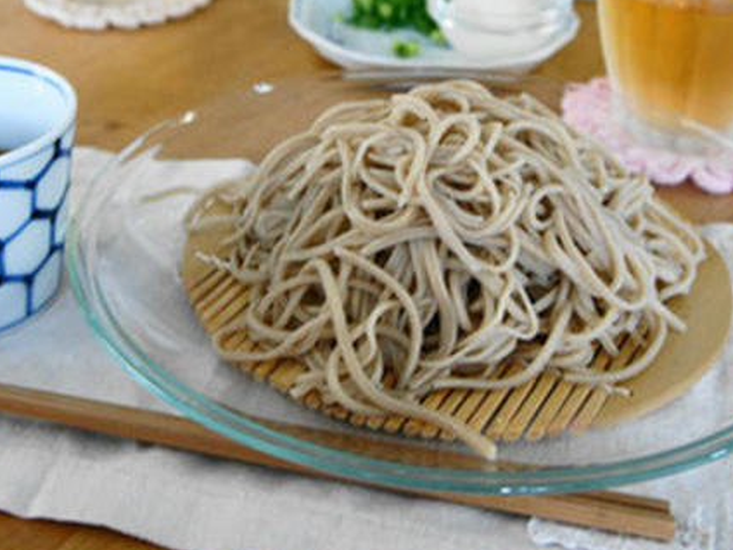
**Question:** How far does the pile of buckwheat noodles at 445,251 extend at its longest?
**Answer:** ~145 mm.

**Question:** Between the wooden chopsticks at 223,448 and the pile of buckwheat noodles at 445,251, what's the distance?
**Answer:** ~85 mm.

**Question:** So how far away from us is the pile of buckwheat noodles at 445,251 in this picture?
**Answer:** ~501 mm.

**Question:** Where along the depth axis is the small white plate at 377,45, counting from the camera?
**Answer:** ~703 mm.

